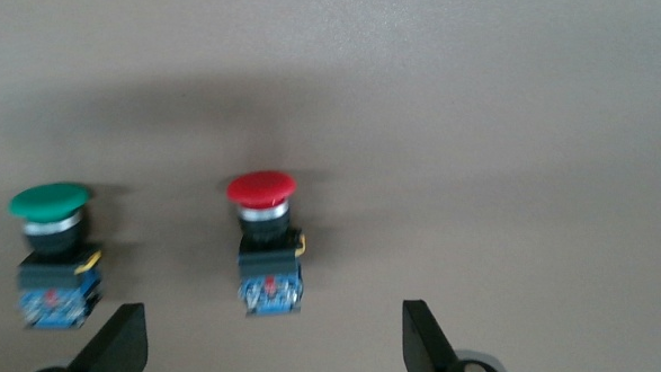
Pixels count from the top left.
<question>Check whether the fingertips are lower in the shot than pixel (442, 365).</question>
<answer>no</answer>
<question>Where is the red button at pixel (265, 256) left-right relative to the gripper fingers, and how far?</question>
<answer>left 0.4 inches</answer>
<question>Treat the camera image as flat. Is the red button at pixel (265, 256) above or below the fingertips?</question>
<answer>above</answer>
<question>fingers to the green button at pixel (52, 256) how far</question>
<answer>6.2 inches</answer>
